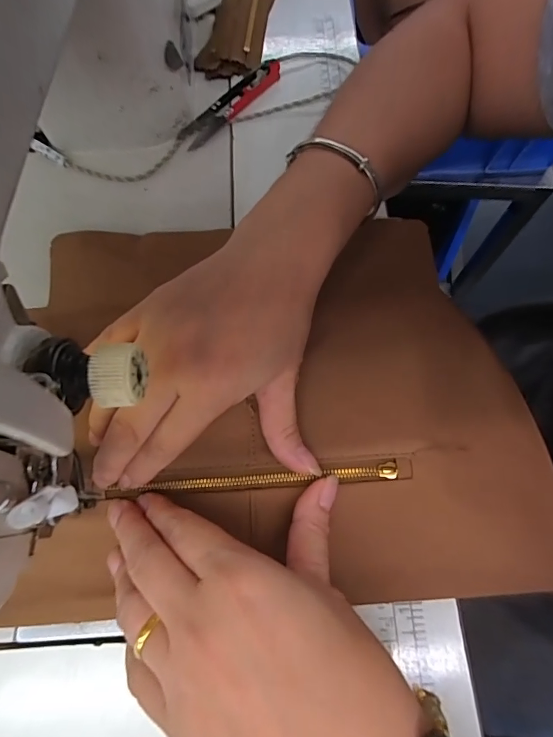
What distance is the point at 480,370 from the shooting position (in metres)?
0.265

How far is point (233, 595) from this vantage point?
16.1cm

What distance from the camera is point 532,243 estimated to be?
1.014 meters

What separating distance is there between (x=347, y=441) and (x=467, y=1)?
0.284m

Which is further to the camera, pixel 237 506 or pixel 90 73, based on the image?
pixel 90 73

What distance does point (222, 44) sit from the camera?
1.114ft

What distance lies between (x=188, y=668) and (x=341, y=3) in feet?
1.712

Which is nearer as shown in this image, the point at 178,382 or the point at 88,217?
the point at 178,382

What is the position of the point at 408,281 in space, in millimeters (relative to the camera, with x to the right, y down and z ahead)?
(88, -58, 267)

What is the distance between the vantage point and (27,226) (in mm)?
282

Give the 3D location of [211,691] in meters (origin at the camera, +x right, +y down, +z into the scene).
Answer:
(-0.024, 0.117, 0.149)

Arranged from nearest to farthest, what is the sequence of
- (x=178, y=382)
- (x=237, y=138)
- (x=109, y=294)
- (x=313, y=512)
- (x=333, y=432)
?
(x=178, y=382) < (x=313, y=512) < (x=333, y=432) < (x=109, y=294) < (x=237, y=138)

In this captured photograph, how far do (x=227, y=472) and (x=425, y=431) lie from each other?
118 mm

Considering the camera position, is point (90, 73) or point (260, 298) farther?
point (90, 73)

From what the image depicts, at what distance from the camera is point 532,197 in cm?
62.0

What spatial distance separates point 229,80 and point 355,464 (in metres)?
0.322

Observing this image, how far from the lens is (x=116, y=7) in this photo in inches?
8.92

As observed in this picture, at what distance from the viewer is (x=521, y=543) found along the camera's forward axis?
217mm

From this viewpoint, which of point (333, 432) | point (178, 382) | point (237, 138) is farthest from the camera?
point (237, 138)

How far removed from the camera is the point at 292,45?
0.384m

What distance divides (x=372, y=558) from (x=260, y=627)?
0.289 feet

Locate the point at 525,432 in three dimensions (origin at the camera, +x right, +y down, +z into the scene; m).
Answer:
(0.153, 0.039, 0.248)

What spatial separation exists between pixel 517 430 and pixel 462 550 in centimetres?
8.3
